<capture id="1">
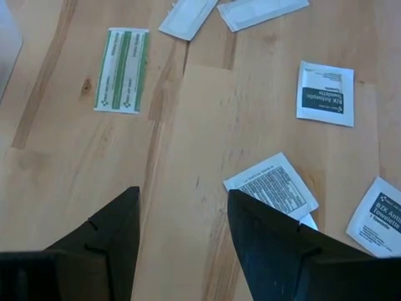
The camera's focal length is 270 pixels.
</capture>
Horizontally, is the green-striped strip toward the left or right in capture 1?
Left
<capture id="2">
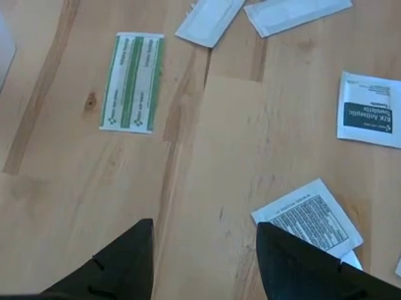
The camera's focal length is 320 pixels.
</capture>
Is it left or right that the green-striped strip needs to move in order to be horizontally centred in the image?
Right
